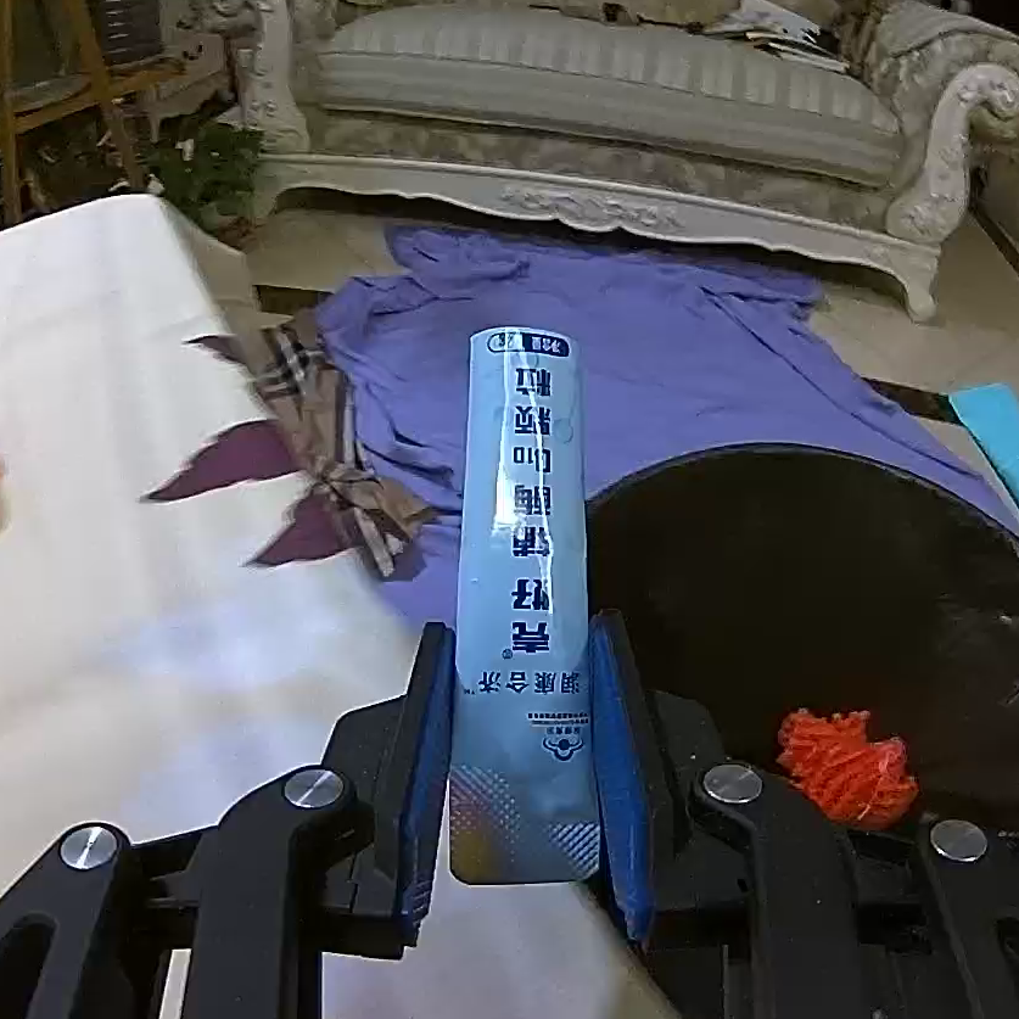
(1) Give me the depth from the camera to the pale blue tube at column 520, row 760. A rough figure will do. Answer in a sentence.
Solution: The z-distance from the camera to the pale blue tube at column 520, row 760 is 10 cm.
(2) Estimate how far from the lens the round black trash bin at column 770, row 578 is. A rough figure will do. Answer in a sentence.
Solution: The z-distance from the camera to the round black trash bin at column 770, row 578 is 35 cm.
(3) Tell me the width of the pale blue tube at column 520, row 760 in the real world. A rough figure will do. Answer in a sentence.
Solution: The pale blue tube at column 520, row 760 has a width of 2 cm.
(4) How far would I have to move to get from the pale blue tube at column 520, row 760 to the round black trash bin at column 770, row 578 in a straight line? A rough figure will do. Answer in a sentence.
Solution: The straight-line distance between the pale blue tube at column 520, row 760 and the round black trash bin at column 770, row 578 is 28 cm.
